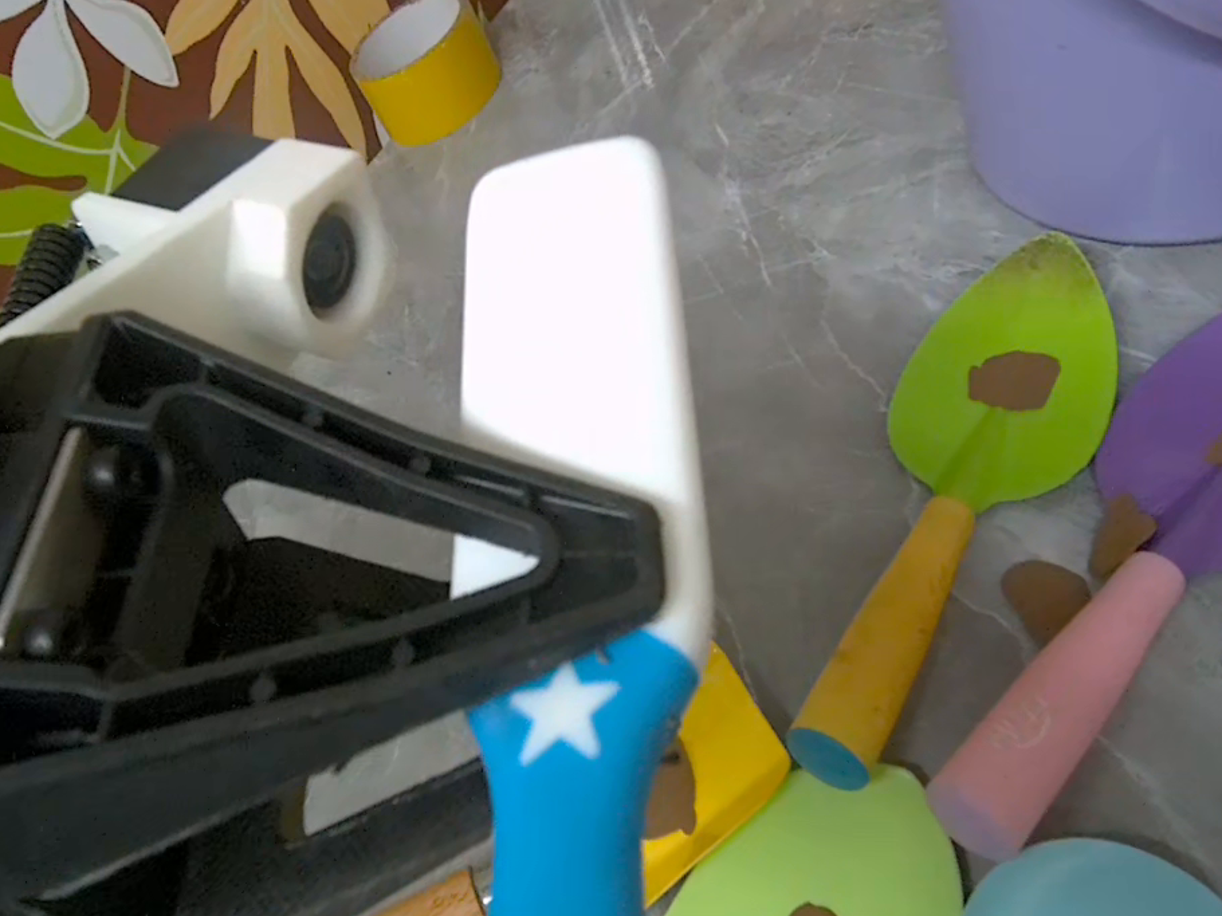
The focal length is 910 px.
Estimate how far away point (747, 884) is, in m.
0.279
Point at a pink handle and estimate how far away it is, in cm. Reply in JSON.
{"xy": [1013, 763], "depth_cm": 23.9}
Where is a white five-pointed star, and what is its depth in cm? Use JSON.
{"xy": [557, 708], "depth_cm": 10.3}
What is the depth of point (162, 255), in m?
0.152
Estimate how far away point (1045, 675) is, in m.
0.255
